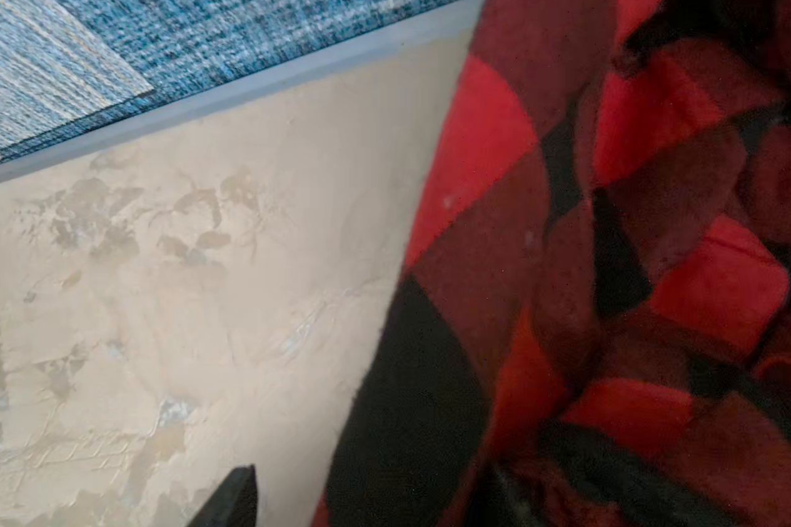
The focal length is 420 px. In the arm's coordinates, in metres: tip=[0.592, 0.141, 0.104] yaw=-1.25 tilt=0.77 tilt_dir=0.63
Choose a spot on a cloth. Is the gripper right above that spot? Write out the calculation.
Cloth: at (684, 318)
Spot straight below the gripper: (423, 444)
Offset right in the image ≈ 0.088 m
Offset up in the image ≈ 0.040 m
Image right, in the arm's axes = (cos(yaw), sin(yaw)) = (cos(-1.25), sin(-1.25)) = (0.315, -0.949)
Image up, in the arm's axes = (-sin(yaw), cos(yaw)) = (0.949, 0.315)
Move = offset right · image right + offset up · image up = 0.088 · (0.315, -0.949) + 0.040 · (0.949, 0.315) = (0.066, -0.071) m
Target = tip + move = (0.592, 0.141) + (0.066, -0.071) = (0.658, 0.070) m
Distance to move = √(0.066² + (-0.071)²) = 0.097 m
Lined up (within 0.02 m)? 0.097 ≥ 0.02, so no
